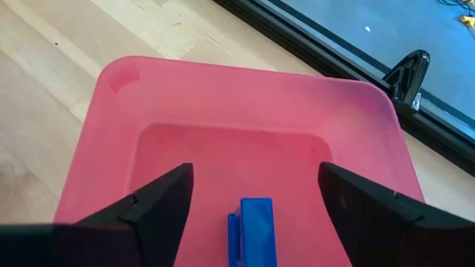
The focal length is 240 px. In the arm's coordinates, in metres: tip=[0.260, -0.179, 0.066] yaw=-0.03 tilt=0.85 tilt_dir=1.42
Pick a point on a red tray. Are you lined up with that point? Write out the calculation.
Red tray: at (245, 96)
Spot straight below the gripper: (235, 206)
Error right in the picture ~ 0.000 m
Error up in the picture ~ 0.069 m
Picture right, in the arm's axes = (cos(yaw), sin(yaw)) = (cos(-0.03), sin(-0.03)) = (1.000, -0.030)
Picture up, in the arm's axes = (-sin(yaw), cos(yaw)) = (0.030, 1.000)
Move = error right * picture right + error up * picture up = 0.000 * (1.000, -0.030) + 0.069 * (0.030, 1.000) = (0.002, 0.069) m
Target = tip + move = (0.260, -0.179) + (0.002, 0.069) = (0.262, -0.110) m
Distance to move = sqrt(0.002**2 + 0.069**2) = 0.069 m
Lined up (within 0.02 m)? 0.069 >= 0.02, so no
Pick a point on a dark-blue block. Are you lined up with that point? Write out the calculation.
Dark-blue block: at (253, 230)
Spot straight below the gripper: (235, 206)
Error right in the picture ~ 0.000 m
Error up in the picture ~ -0.023 m
Picture right, in the arm's axes = (cos(yaw), sin(yaw)) = (cos(-0.03), sin(-0.03)) = (1.000, -0.030)
Picture up, in the arm's axes = (-sin(yaw), cos(yaw)) = (0.030, 1.000)
Move = error right * picture right + error up * picture up = 0.000 * (1.000, -0.030) + (-0.023) * (0.030, 1.000) = (-0.001, -0.023) m
Target = tip + move = (0.260, -0.179) + (-0.001, -0.023) = (0.259, -0.202) m
Distance to move = sqrt((-0.001)**2 + (-0.023)**2) = 0.023 m
Lined up (within 0.02 m)? 0.023 >= 0.02, so no
